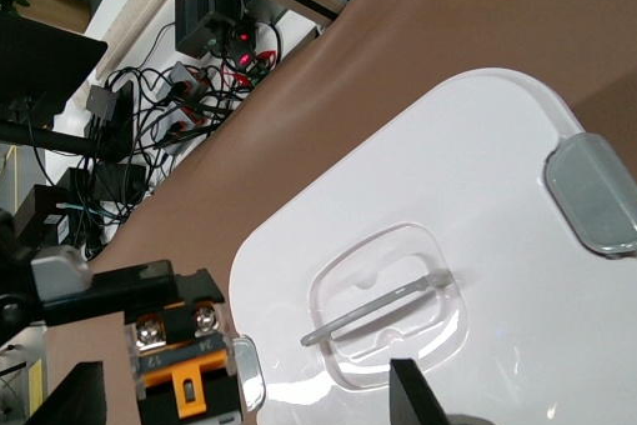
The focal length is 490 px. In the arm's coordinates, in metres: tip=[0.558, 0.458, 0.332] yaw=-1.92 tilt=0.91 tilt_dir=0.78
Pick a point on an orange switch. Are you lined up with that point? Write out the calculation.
Orange switch: pixel (179, 371)
Spot straight below the gripper: (247, 369)
Gap right in the picture ~ 0.007 m, ignoring height (the point only appears left of the landing spot because of the viewpoint)
Gap up in the picture ~ 0.002 m
Picture right, in the arm's axes = (cos(yaw), sin(yaw)) = (cos(-1.92), sin(-1.92)) = (-0.342, -0.940)
Picture up, in the arm's axes = (-sin(yaw), cos(yaw)) = (0.940, -0.342)
Move = gap right * picture right + gap up * picture up = 0.007 * (-0.342, -0.940) + 0.002 * (0.940, -0.342) = (-0.001, -0.007) m
New position = tip + move = (0.558, 0.458) + (-0.001, -0.007) = (0.557, 0.451) m
Distance to move = sqrt((-0.001)**2 + (-0.007)**2) = 0.007 m
Lined up (within 0.02 m)? 0.007 < 0.02, so yes
